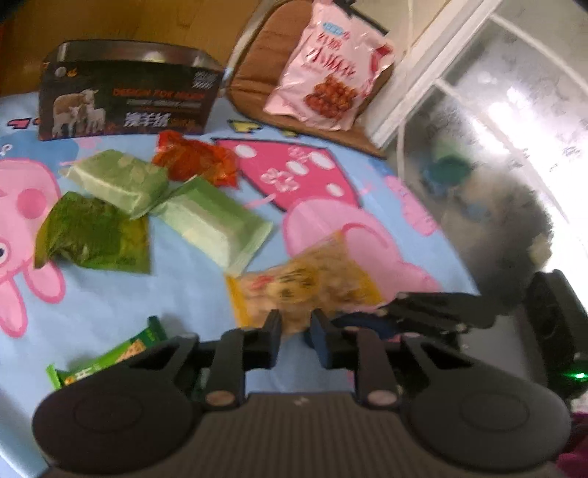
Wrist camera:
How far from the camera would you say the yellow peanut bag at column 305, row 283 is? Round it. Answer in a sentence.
The photo places the yellow peanut bag at column 305, row 283 at a depth of 19 centimetres.
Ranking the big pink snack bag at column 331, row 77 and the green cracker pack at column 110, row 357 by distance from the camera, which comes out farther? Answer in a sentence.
From the camera's viewpoint, the farther of the big pink snack bag at column 331, row 77 and the green cracker pack at column 110, row 357 is the big pink snack bag.
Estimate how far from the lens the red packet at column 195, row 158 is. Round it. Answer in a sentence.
In camera coordinates, the red packet at column 195, row 158 has a depth of 24 centimetres.
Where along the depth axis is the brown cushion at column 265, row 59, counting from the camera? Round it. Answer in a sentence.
In camera coordinates, the brown cushion at column 265, row 59 has a depth of 41 centimetres.
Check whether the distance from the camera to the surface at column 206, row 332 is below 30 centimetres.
yes
